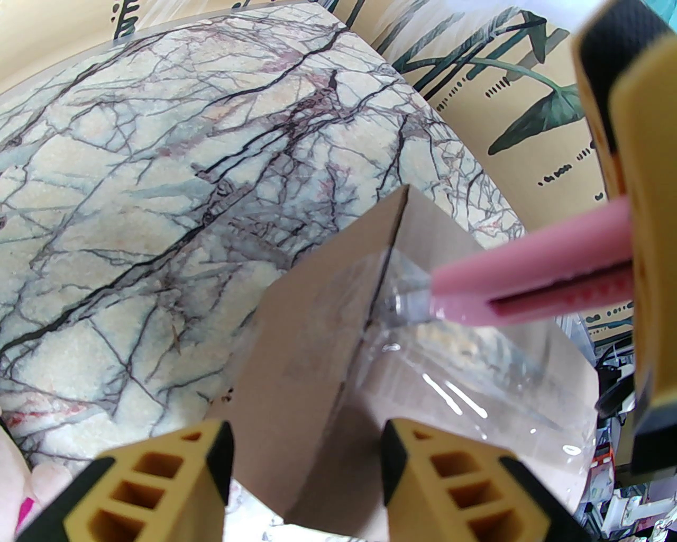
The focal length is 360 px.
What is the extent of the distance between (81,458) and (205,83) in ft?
1.15

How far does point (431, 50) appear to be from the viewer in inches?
20.11

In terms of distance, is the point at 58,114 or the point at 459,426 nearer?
the point at 459,426

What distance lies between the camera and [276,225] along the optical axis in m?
0.30

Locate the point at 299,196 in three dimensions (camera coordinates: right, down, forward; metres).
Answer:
(-0.007, -0.058, 0.323)

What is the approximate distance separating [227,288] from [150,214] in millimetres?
83

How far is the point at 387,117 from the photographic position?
0.45 meters

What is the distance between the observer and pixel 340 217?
339 mm

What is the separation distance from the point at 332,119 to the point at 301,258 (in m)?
0.19

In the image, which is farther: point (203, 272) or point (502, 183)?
point (502, 183)

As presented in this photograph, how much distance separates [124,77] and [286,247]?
23.6 centimetres

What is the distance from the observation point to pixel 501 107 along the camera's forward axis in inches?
19.73

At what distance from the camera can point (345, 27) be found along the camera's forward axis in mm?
509

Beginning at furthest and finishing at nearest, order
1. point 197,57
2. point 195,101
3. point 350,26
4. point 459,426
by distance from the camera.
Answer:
point 350,26, point 197,57, point 195,101, point 459,426

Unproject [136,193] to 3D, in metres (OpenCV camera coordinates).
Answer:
(-0.133, -0.052, 0.249)

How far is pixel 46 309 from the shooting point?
18.8 cm

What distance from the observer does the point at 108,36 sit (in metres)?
0.29
